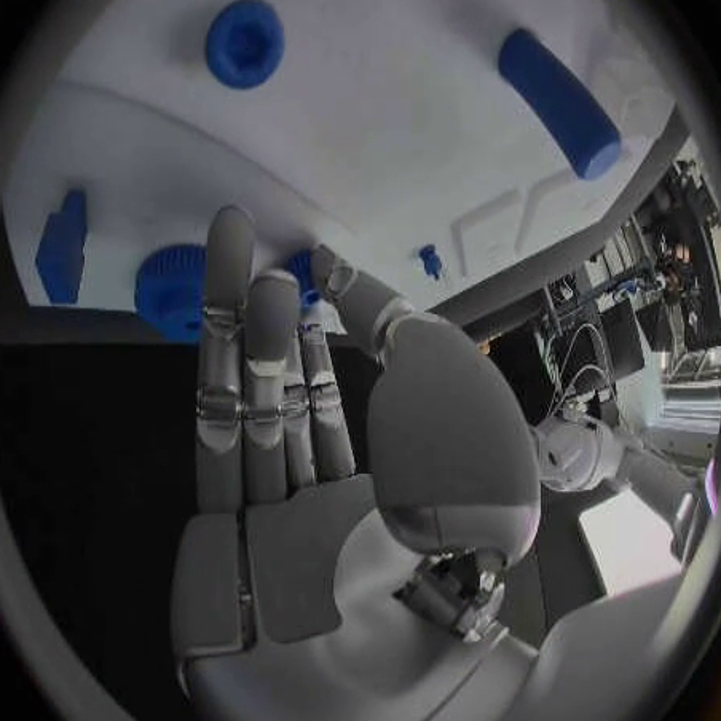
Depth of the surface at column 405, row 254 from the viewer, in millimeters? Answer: About 149 mm from the camera.
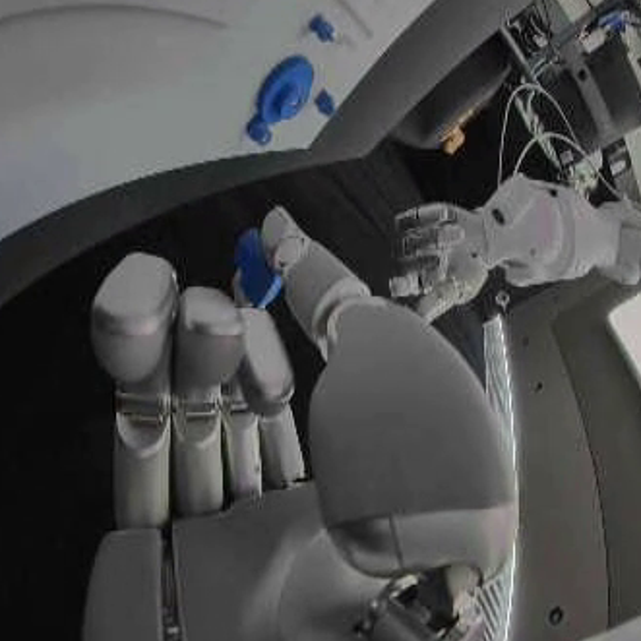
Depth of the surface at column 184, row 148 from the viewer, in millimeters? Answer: About 180 mm from the camera.
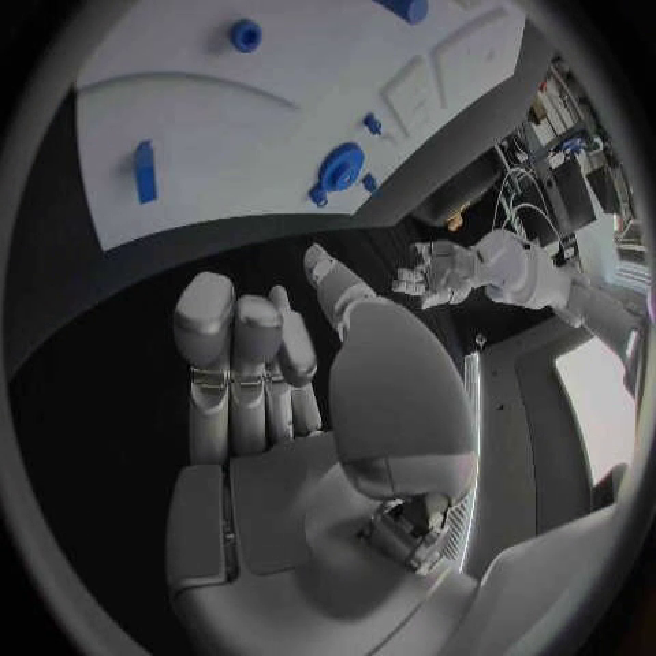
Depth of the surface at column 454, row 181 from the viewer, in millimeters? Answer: About 898 mm from the camera.
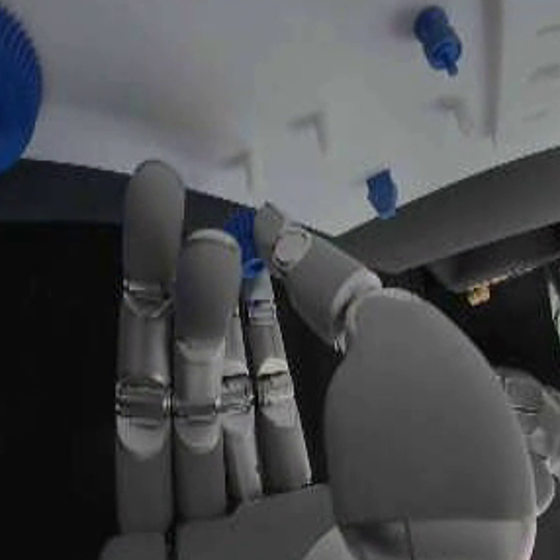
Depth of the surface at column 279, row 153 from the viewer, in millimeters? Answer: About 140 mm from the camera.
